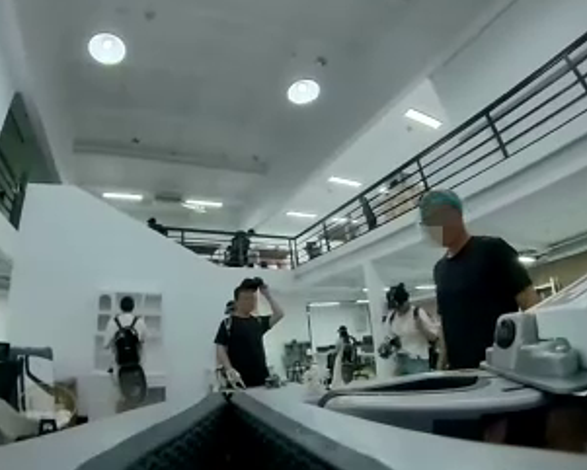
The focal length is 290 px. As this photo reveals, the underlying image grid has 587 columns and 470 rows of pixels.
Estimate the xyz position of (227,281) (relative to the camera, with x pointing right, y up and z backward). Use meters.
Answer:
(-1.192, -0.861, -5.245)

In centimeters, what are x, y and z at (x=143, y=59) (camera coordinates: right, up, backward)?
(-264.3, 336.4, -457.8)

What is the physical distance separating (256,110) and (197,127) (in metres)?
1.50

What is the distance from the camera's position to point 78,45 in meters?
3.79

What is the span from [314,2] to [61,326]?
259.44 inches

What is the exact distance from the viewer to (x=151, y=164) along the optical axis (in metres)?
7.61

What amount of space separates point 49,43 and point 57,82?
106.8 centimetres

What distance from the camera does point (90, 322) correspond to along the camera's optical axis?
3589 millimetres

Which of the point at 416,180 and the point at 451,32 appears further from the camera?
the point at 416,180

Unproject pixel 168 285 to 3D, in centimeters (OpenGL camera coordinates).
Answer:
(-202.7, -84.4, -449.2)

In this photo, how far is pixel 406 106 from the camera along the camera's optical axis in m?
6.35

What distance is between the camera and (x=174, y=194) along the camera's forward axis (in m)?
9.27

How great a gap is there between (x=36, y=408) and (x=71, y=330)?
153.4 cm

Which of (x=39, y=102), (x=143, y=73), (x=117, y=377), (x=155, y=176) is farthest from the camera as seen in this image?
(x=155, y=176)

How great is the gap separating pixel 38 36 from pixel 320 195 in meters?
8.57

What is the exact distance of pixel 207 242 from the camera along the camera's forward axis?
24.371 feet

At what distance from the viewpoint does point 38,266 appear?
11.239 ft

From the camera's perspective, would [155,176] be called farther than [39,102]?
Yes

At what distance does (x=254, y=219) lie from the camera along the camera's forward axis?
1084.7 centimetres

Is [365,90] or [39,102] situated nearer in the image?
[39,102]

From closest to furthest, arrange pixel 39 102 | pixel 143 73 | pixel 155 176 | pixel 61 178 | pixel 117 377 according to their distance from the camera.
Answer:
pixel 117 377 < pixel 39 102 < pixel 143 73 < pixel 61 178 < pixel 155 176

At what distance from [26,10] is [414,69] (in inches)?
249.82

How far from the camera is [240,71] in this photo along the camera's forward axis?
5414mm
